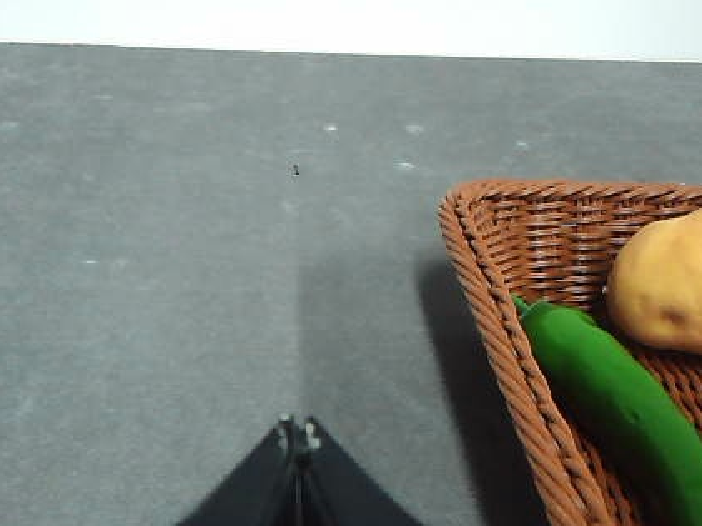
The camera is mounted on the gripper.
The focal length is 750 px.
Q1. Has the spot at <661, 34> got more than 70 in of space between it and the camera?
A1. no

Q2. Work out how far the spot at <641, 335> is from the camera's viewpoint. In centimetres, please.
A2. 33.1

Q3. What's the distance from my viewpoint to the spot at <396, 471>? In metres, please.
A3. 0.286

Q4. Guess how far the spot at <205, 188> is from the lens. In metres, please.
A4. 0.476

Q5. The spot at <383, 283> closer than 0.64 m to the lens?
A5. yes

